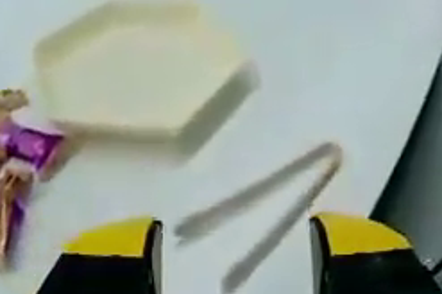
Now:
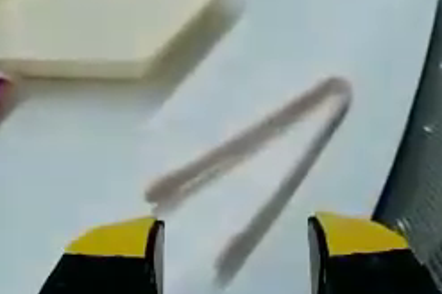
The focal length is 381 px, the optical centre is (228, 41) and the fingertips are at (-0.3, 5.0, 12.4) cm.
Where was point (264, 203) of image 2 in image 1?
[265, 236]
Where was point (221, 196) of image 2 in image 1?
[231, 231]
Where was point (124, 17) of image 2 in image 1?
[159, 85]
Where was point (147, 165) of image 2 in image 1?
[175, 209]
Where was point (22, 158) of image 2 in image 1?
[78, 198]
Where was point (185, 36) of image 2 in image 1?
[209, 106]
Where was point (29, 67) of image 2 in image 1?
[82, 126]
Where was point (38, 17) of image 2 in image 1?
[87, 81]
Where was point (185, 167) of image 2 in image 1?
[206, 209]
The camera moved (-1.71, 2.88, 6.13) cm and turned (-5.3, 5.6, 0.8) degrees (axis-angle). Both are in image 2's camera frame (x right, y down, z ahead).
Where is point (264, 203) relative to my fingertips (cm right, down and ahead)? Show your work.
Match in image 1: (265, 236)
Lens distortion: large, but it mostly cancels out here
Corrected for the turn = (265, 236) rotated by (5.3, -5.6, -0.8) degrees = (229, 192)
Disparity in x = 229 − 264 = -35 px
Pixels from centre = 229 − 228 = 1 px
Depth = (focal length × move right − pixels from centre × move ahead) ÷ disparity = (381 × (-1.71) − 1 × 6.13) ÷ (-35) = (-651.51 − 6.13) ÷ (-35) = -657.64 ÷ (-35) = 18.8 cm
Right of the camera ≈ 1.9 cm
Down from the camera ≈ 8.6 cm
From the fingertips = (right, down, depth) − fingertips = (1.9, 8.6, 18.8) − (-0.3, 5.0, 12.4) = (2.2, 3.6, 6.4) cm
Would the fingertips close on that exact spot? no
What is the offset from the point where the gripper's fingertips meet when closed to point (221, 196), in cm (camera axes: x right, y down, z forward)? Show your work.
Match in image 1: (231, 231)
Lens distortion: large, but it mostly cancels out here
Corrected for the turn = (231, 231) rotated by (5.3, -5.6, -0.8) degrees = (197, 190)
Disparity in x = 197 − 221 = -24 px
Pixels from centre = 197 − 228 = -31 px
Depth = (focal length × move right − pixels from centre × move ahead) ÷ disparity = (381 × (-1.71) − (-31) × 6.13) ÷ (-24) = (-651.51 − (-190.03)) ÷ (-24) = -461.48 ÷ (-24) = 19.2 cm
Right of the camera ≈ -0.4 cm
Down from the camera ≈ 8.3 cm
From the fingertips = (right, down, depth) − fingertips = (-0.4, 8.3, 19.2) − (-0.3, 5.0, 12.4) = (-0.1, 3.3, 6.8) cm
Would the fingertips close on that exact spot? no
